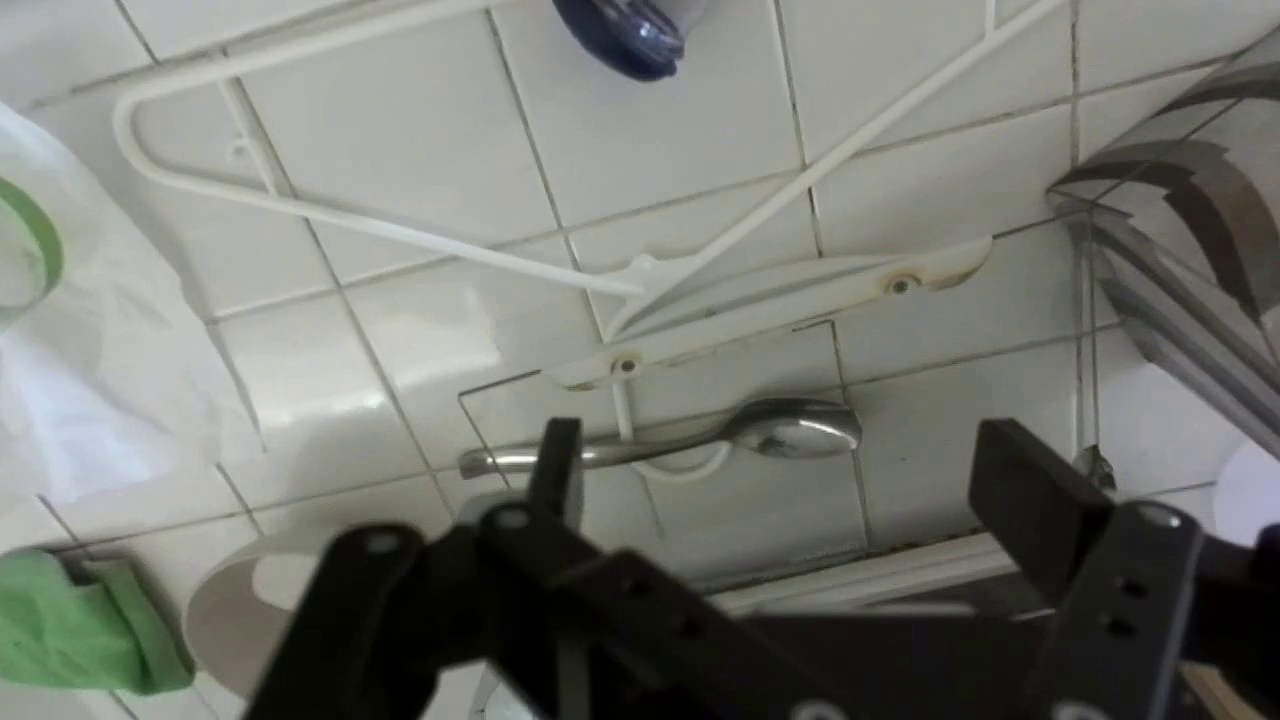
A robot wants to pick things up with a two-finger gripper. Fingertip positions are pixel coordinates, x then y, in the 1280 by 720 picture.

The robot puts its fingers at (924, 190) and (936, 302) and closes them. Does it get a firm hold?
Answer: Yes

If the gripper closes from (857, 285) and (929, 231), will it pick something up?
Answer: No

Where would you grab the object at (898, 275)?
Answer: [[873, 225], [923, 296]]

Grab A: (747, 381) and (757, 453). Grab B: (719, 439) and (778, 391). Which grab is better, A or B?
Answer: A

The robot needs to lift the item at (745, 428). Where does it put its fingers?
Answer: [[718, 384], [744, 456]]

